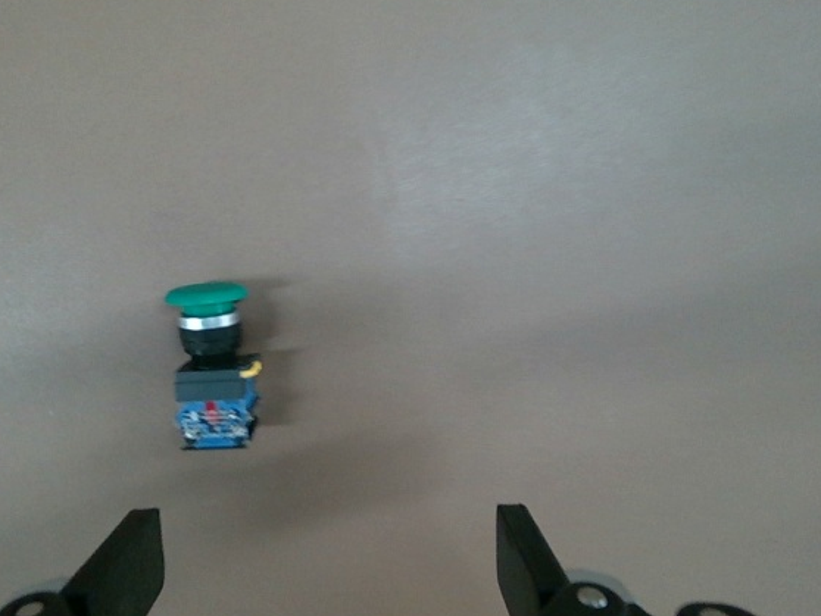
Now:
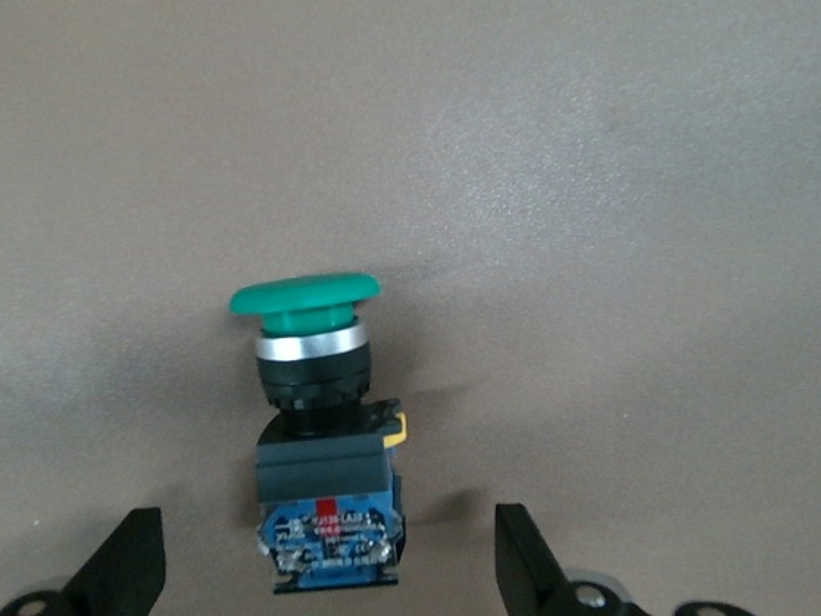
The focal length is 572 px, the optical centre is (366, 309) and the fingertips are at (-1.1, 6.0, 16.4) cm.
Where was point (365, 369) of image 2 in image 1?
[237, 336]
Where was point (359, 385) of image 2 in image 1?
[232, 344]
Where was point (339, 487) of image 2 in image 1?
[217, 396]
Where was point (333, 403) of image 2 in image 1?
[215, 353]
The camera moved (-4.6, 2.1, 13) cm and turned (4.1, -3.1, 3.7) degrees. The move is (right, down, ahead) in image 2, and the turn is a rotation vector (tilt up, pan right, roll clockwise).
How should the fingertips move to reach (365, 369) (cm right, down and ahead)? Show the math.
In image 1: (237, 336)
Lens distortion: small
Corrected for the turn = (237, 336) rotated by (-4.1, 3.1, -3.7) degrees = (272, 384)
Parallax in x = 272 - 365 = -93 px
Pixels from centre = 272 - 366 = -94 px
Depth = (focal length * move right - pixels from centre * move ahead) / parallax = (572 * (-4.6) - (-94) * 13) / (-93) = (-2631.2 - (-1222)) / (-93) = -1409.2 / (-93) = 15.2 cm
Right of the camera = (x - centre x) * depth / focal length = (365 - 366) * 15.2 / 572 = 0.0 cm
Down from the camera = (y - centre y) * depth / focal length = (369 - 309) * 15.2 / 572 = 1.6 cm
Offset = (right, down, depth) - fingertips = (0.0, 1.6, 15.2) - (-1.1, 6.0, 16.4) = (1.1, -4.4, -1.2) cm
If I closed now, would that point be between the fingertips? no
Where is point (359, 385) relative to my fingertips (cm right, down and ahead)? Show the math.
In image 1: (232, 344)
Lens distortion: small
Corrected for the turn = (232, 344) rotated by (-4.1, 3.1, -3.7) degrees = (267, 392)
Parallax in x = 267 - 359 = -92 px
Pixels from centre = 267 - 366 = -99 px
Depth = (focal length * move right - pixels from centre * move ahead) / parallax = (572 * (-4.6) - (-99) * 13) / (-92) = (-2631.2 - (-1287)) / (-92) = -1344.2 / (-92) = 14.6 cm
Right of the camera = (x - centre x) * depth / focal length = (359 - 366) * 14.6 / 572 = -0.2 cm
Down from the camera = (y - centre y) * depth / focal length = (385 - 309) * 14.6 / 572 = 1.9 cm
Offset = (right, down, depth) - fingertips = (-0.2, 1.9, 14.6) - (-1.1, 6.0, 16.4) = (0.9, -4.1, -1.8) cm
If I closed now, would that point be between the fingertips? no
